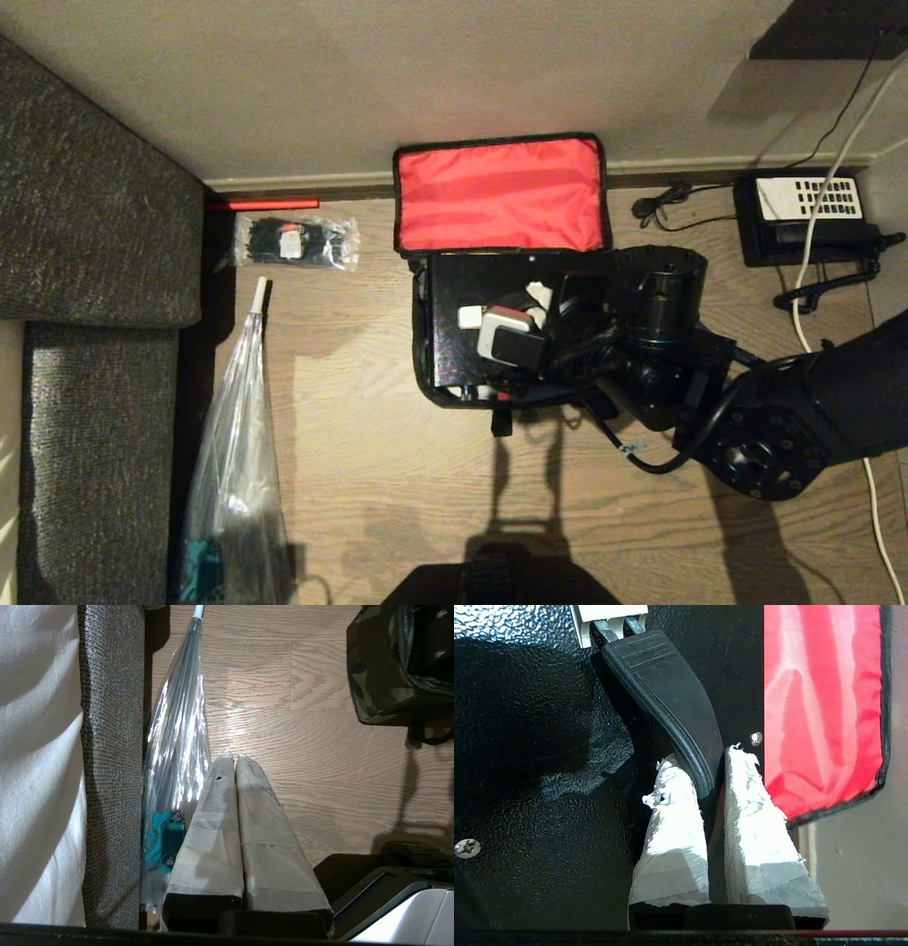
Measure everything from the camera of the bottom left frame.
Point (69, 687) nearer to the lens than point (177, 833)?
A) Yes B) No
A) Yes
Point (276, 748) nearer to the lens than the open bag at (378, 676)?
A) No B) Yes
A) No
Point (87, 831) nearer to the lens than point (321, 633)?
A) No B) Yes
B) Yes
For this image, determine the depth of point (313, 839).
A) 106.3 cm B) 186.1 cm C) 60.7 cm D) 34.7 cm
C) 60.7 cm
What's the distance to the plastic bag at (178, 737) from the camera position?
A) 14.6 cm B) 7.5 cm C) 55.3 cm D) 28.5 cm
C) 55.3 cm
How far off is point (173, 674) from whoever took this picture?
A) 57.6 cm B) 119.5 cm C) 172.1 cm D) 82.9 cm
A) 57.6 cm
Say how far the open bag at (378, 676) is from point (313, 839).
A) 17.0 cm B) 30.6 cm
B) 30.6 cm
